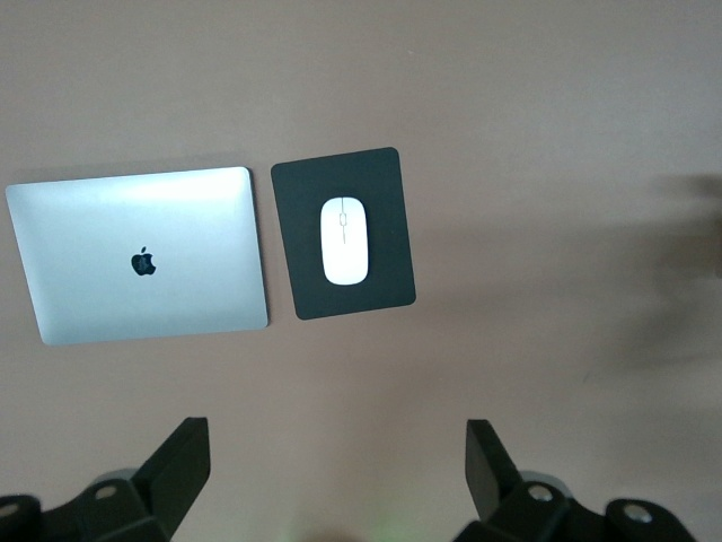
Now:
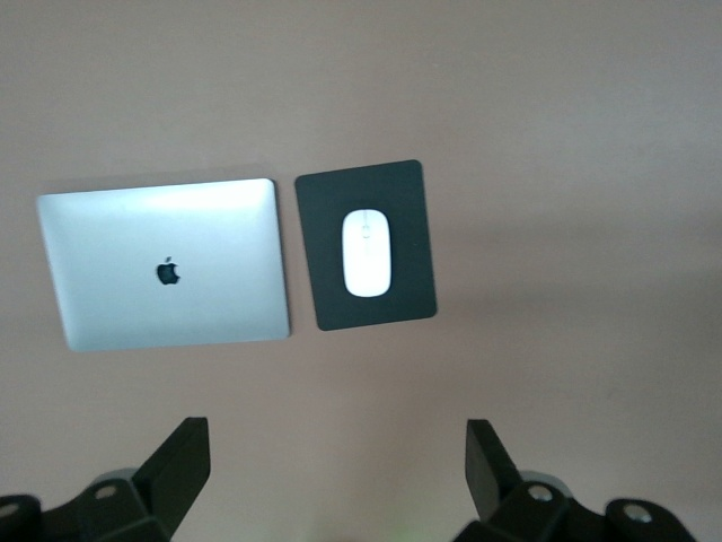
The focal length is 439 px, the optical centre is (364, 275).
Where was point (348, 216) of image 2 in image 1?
[325, 203]
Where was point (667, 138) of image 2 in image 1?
[639, 124]
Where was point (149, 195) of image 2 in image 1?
[123, 184]
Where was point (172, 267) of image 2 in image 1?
[147, 257]
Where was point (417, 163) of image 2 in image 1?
[394, 150]
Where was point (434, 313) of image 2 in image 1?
[413, 300]
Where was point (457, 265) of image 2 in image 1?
[435, 253]
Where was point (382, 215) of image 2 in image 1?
[360, 202]
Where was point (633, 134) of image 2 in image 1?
[606, 121]
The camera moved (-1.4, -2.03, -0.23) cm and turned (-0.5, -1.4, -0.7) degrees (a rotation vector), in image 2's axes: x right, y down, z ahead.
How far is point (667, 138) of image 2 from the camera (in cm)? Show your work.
Same point in image 1: (639, 124)
Lens distortion: small
Without the rotation = (639, 124) rotated by (0.5, 1.4, 0.7) degrees = (657, 121)
Shift in y = 121 - 138 = -17 px
Pixels from centre = 121 - 275 = -154 px
Depth = (focal length · move down - pixels from centre · move ahead) / shift = (439 · (-2.03) - (-154) · (-0.23)) / (-17) = (-891.17 - 35.42) / (-17) = -926.59 / (-17) = 54.5 cm
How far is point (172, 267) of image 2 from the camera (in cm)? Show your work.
Same point in image 1: (147, 257)
Lens distortion: small
Without the rotation = (147, 257) rotated by (0.5, 1.4, 0.7) degrees = (160, 251)
Shift in y = 251 - 267 = -16 px
Pixels from centre = 251 - 275 = -24 px
Depth = (focal length · move down - pixels from centre · move ahead) / shift = (439 · (-2.03) - (-24) · (-0.23)) / (-16) = (-891.17 - 5.52) / (-16) = -896.69 / (-16) = 56.0 cm
